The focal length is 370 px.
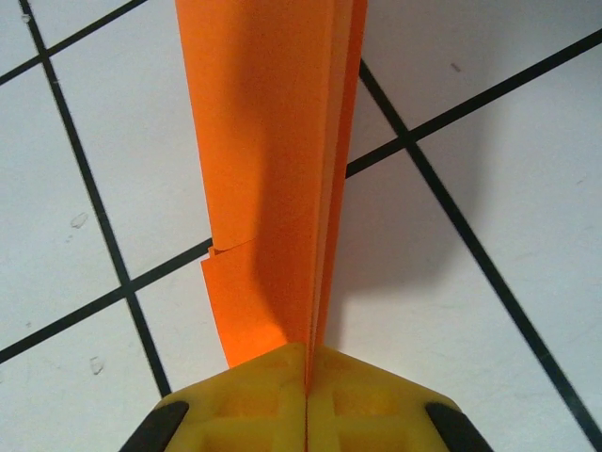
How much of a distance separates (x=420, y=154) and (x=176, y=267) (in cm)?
8.3

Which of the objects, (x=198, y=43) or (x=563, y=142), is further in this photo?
(x=198, y=43)

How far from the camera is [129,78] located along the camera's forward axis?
0.14 metres

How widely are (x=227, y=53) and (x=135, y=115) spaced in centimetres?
4.0

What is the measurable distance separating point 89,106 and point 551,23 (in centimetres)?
15.7

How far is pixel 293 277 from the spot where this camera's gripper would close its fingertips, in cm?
2.3

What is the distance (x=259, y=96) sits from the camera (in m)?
0.12

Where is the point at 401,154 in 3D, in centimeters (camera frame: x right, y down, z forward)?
(3.1, -2.2, 11.3)

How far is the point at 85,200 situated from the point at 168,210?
32 mm

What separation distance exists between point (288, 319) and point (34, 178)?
10.7 centimetres

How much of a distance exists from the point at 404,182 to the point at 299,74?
46mm

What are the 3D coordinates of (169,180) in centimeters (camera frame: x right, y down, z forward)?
(-4.3, -1.6, 12.4)

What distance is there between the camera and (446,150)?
111 mm

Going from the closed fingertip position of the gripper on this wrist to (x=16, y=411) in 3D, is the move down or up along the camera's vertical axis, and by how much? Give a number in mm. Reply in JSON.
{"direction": "down", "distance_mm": 24}

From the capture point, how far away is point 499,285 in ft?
0.33

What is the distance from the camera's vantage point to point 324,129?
109 millimetres

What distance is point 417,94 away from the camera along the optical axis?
11.6 centimetres

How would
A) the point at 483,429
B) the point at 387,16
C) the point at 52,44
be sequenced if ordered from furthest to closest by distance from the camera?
the point at 52,44 > the point at 387,16 > the point at 483,429

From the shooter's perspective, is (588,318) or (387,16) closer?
(588,318)

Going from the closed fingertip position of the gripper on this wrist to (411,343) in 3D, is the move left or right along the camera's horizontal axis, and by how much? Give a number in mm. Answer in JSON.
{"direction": "right", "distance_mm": 30}

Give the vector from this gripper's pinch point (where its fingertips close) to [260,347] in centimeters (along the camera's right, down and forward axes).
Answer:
(-1.3, 0.0, 1.2)

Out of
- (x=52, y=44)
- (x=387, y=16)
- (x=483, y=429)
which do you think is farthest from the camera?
(x=52, y=44)

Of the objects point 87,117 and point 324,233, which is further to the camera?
point 87,117

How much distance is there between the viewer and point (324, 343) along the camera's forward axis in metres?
0.11

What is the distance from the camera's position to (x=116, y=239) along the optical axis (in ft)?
0.40

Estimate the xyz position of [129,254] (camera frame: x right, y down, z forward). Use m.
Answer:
(-0.056, 0.009, 0.121)

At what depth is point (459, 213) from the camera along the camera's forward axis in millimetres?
107
